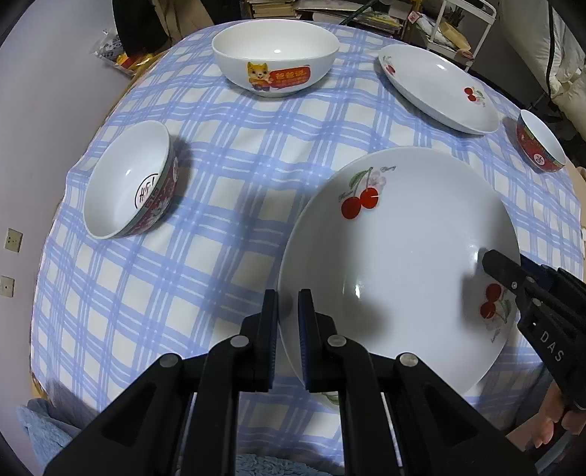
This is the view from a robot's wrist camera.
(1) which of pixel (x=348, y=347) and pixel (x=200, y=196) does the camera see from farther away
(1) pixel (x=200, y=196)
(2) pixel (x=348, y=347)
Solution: (1) pixel (x=200, y=196)
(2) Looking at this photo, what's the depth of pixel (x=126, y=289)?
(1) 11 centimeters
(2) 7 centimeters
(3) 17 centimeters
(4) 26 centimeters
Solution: (3) 17 centimeters
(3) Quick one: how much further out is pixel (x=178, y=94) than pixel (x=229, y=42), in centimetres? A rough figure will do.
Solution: 4 centimeters
